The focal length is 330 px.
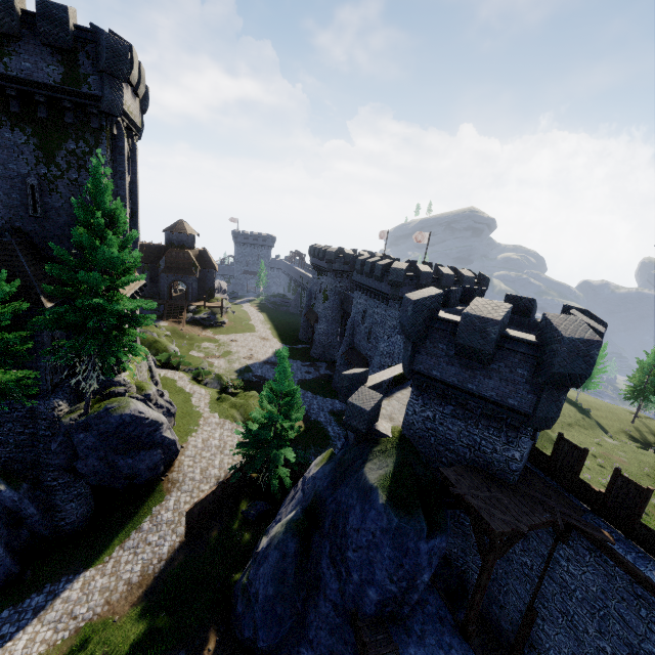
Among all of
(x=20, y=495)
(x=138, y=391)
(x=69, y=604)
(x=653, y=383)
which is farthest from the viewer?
(x=653, y=383)

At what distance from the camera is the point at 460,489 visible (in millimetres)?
12133

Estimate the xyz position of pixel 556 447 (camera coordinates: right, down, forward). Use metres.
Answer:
(9.39, 4.93, 13.44)

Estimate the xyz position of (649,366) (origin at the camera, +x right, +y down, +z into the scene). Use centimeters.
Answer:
(4803, 588, 4888)

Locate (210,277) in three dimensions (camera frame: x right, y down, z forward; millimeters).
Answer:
(-22419, -9496, 62656)

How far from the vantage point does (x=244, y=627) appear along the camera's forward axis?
15570 millimetres

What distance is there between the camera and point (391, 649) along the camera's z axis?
11344 millimetres

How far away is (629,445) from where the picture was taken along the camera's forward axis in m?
41.1

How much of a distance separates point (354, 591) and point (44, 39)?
29.4m

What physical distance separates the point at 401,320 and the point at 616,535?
34.2 feet

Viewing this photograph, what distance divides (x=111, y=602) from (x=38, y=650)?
282 cm

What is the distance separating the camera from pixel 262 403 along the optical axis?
2230 centimetres

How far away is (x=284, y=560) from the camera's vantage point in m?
15.4

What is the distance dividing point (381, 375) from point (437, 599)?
38.8ft

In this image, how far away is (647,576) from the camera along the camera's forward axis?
385 inches

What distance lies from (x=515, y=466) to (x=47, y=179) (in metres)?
27.8

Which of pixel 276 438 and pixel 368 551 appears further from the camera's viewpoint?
pixel 276 438

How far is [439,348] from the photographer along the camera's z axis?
13.6 m

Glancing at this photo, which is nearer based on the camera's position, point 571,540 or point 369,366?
point 571,540

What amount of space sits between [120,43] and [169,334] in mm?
38324

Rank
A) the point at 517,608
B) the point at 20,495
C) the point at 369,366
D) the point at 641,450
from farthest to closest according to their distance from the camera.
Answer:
the point at 641,450
the point at 369,366
the point at 20,495
the point at 517,608

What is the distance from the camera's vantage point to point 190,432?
26500mm

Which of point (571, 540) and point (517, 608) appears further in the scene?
point (517, 608)
